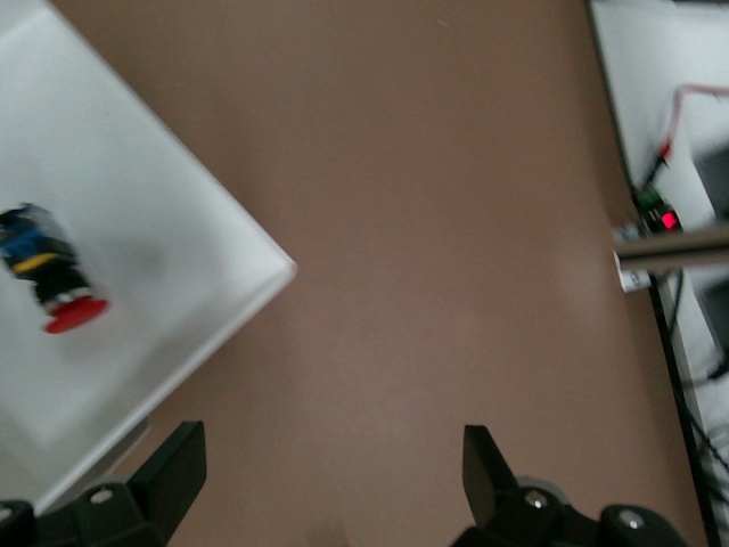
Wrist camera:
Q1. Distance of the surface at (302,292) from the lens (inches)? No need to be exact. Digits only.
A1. 19

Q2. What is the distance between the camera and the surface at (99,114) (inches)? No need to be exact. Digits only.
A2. 12

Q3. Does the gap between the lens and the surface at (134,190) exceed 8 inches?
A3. Yes.

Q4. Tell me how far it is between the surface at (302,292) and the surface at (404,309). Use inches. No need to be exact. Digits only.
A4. 5

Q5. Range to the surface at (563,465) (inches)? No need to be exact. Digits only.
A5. 20

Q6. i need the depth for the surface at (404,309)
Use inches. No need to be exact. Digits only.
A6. 19

